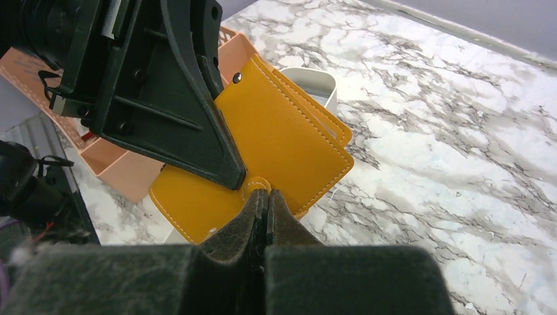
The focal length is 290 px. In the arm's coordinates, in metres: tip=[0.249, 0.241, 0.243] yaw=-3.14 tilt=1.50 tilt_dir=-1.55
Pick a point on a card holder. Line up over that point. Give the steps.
Card holder: at (291, 137)
Spot straight below the gripper: (307, 289)
Gap right in the picture ≈ 0.014 m, ignoring height (the point only appears left of the landing spot because of the viewpoint)
Gap up in the picture ≈ 0.024 m
Picture right, in the arm's axes = (cos(yaw), sin(yaw)) = (cos(-3.14), sin(-3.14)) = (-1.000, -0.002)
Picture up, in the arm's axes = (-sin(yaw), cos(yaw)) = (0.002, -1.000)
Move = gap right × picture right + gap up × picture up = 0.014 × (-1.000, -0.002) + 0.024 × (0.002, -1.000) = (-0.014, -0.024) m
Goal = tip + move = (0.249, 0.241) + (-0.014, -0.024) = (0.235, 0.217) m
Distance to move = √((-0.014)² + (-0.024)²) = 0.028 m
Already lined up (within 0.02 m)? 0.028 ≥ 0.02, so no
